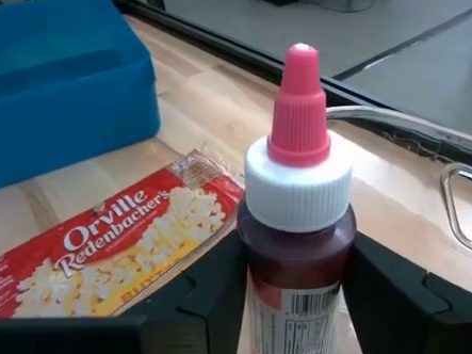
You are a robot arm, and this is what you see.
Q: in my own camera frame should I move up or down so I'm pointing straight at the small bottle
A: Up.
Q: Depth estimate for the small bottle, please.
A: 81 mm.
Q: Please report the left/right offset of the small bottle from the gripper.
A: 4 mm left.
